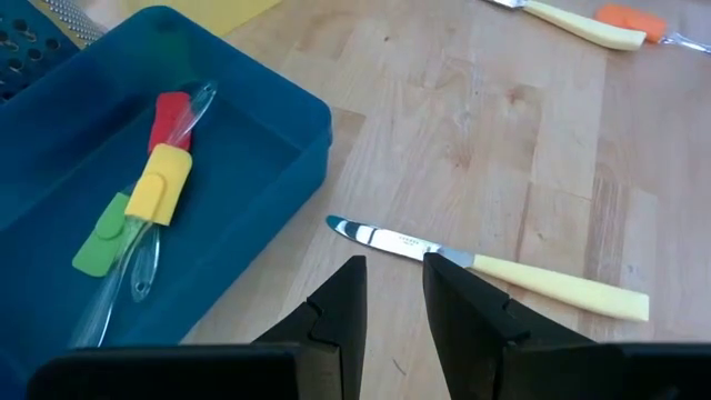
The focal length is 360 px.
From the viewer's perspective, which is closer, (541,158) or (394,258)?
(394,258)

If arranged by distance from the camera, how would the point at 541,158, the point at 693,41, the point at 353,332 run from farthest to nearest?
the point at 693,41 > the point at 541,158 > the point at 353,332

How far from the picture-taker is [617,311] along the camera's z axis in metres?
0.225

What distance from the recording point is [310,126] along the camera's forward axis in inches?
10.08

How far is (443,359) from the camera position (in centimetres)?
8.8

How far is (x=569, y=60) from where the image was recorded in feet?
1.070

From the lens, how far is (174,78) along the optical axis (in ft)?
1.022

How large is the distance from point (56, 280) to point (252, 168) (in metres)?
0.156

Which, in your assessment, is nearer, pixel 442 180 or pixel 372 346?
pixel 372 346

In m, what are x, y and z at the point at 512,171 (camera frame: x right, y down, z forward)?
(0.120, -0.025, 0.279)

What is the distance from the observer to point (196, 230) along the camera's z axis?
26.4cm

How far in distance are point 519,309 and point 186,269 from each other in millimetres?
238

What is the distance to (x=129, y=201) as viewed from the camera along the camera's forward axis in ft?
0.823

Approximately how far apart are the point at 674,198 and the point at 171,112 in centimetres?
39.8

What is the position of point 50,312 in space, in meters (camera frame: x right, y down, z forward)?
(-0.208, 0.073, 0.240)

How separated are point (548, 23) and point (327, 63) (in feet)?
0.718

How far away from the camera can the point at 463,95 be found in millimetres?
312

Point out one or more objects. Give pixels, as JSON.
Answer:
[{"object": "pale-handled knife", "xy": [489, 272]}]
